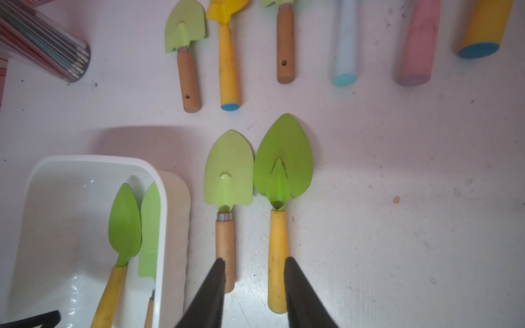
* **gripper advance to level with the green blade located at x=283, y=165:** 0.12m
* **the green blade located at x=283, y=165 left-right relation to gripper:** right
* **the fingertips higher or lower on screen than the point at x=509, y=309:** higher
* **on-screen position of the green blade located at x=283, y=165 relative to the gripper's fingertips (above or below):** above
